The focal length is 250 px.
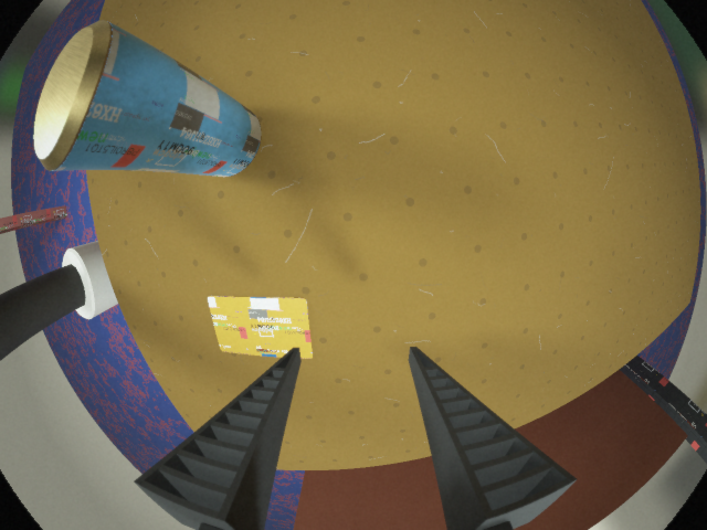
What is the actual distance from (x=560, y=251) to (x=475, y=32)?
192mm

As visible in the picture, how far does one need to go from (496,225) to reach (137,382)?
2495 mm

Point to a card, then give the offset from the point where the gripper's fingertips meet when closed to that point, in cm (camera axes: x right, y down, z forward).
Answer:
(261, 325), offset (-7.3, -0.6, 4.5)

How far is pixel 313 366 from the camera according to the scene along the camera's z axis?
197mm

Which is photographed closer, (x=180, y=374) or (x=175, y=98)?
(x=175, y=98)

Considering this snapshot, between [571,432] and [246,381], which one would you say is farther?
[571,432]

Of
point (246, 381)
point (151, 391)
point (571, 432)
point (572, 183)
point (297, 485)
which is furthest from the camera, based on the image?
point (297, 485)

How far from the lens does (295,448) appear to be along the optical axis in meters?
0.231

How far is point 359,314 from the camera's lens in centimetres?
18.3

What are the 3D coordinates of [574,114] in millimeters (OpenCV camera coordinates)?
(192, -131, 132)

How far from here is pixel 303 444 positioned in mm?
227

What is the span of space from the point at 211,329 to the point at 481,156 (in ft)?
0.832

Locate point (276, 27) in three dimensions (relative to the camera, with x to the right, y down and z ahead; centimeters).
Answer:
(-5.9, -18.2, 12.7)

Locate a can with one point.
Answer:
[144,114]

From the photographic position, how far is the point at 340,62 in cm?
13.7

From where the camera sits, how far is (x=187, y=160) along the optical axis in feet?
0.310

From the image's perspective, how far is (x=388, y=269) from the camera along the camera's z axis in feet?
0.569

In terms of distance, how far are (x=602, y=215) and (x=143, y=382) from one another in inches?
99.13

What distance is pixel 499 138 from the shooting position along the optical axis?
146 mm
